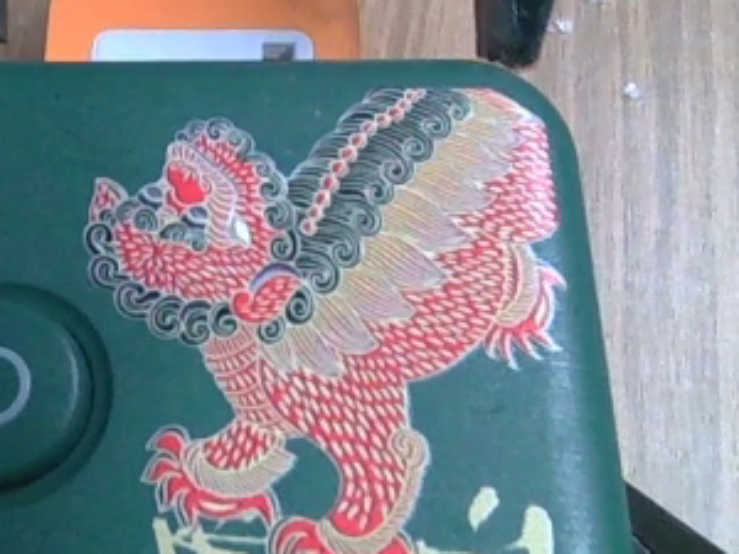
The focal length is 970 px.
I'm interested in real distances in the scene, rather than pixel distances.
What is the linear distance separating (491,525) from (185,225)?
29 mm

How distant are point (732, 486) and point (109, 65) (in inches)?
5.11

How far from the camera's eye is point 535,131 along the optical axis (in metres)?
0.07

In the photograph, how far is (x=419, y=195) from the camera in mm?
73

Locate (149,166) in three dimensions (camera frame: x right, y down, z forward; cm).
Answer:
(-1.7, -0.8, 7.1)

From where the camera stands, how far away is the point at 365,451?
0.07 metres

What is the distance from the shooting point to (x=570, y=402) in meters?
0.07

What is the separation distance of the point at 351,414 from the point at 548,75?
0.13m

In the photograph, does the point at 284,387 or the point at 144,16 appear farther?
the point at 144,16

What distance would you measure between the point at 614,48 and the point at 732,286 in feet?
0.16

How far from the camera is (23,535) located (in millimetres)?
63

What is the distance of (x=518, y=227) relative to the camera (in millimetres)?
73

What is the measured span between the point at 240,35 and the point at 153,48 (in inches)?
0.52

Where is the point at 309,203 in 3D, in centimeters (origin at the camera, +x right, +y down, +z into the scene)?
(-0.5, -0.5, 7.1)

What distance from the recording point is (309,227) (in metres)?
0.07

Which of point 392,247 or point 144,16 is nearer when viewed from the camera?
point 392,247

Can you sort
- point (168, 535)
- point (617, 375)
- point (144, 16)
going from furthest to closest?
point (617, 375), point (144, 16), point (168, 535)

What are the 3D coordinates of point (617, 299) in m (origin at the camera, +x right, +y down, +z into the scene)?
(0.041, 0.003, 0.173)

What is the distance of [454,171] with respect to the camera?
0.07m

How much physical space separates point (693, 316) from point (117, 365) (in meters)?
0.13

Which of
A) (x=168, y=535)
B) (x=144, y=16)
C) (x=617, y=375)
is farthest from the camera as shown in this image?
(x=617, y=375)

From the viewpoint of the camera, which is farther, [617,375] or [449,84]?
[617,375]

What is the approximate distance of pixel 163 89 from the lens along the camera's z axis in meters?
0.07
